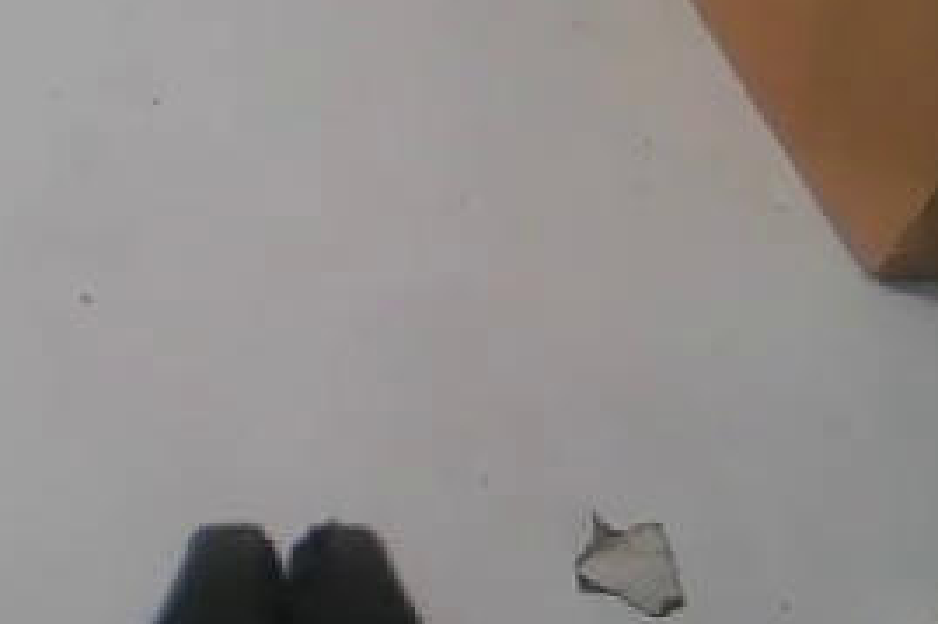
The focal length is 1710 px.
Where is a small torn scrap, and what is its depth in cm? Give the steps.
Location: (625, 559)
Endpoints: (577, 557), (677, 573)
Size in the image = √((677 - 577)² + (573 - 557)²) = 101 px
True size ≈ 1.9 cm
Distance = focal length · true size / size in the image = 1710 · 1.9 / 101 = 32.2 cm
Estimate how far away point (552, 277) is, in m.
0.375
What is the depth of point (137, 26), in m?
0.413
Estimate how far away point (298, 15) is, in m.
0.432
